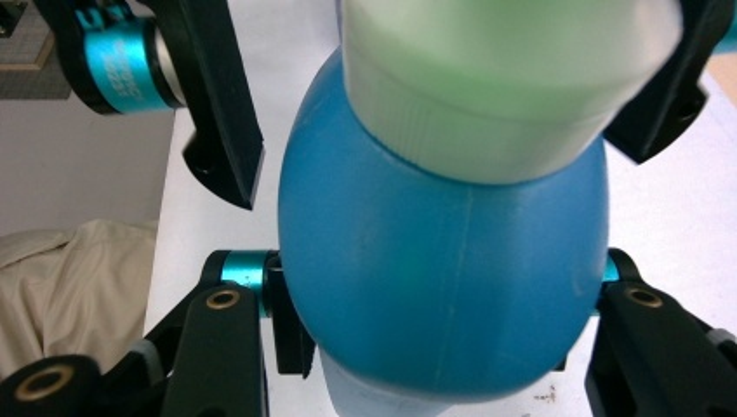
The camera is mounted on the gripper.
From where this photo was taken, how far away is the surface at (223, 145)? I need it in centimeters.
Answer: 6.5
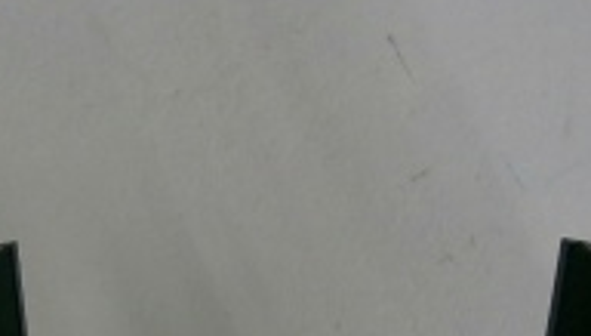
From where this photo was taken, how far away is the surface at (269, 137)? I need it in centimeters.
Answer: 21.2
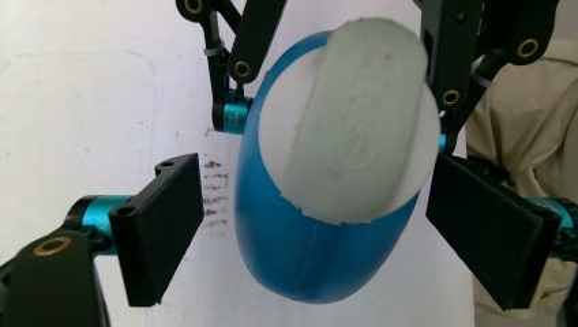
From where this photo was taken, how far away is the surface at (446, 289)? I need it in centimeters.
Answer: 26.3
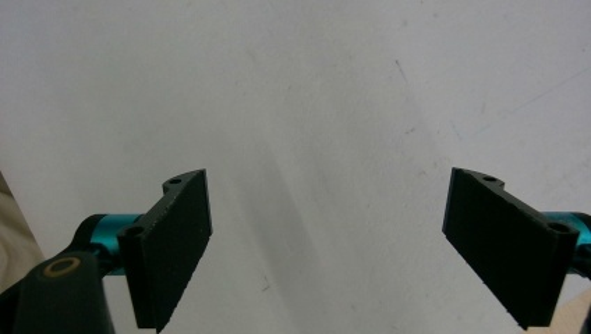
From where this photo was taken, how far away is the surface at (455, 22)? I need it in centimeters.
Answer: 19.8
